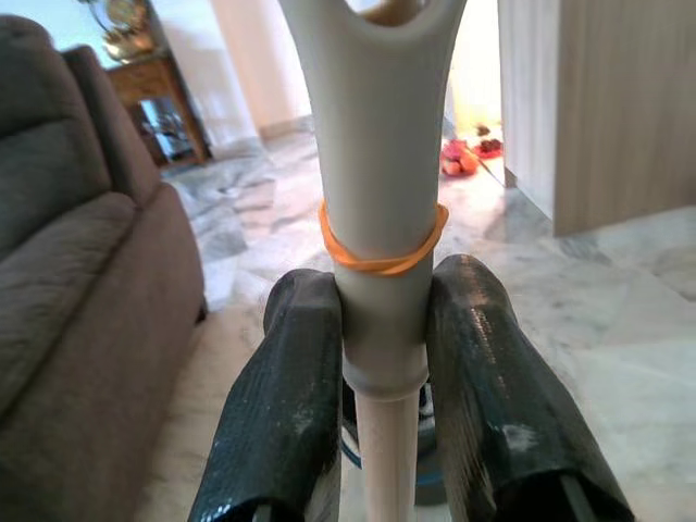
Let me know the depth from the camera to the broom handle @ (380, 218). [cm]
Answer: 7.4 cm
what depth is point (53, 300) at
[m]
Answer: 0.811 m
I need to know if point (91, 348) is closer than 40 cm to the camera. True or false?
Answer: false
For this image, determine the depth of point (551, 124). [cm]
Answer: 120.8 cm
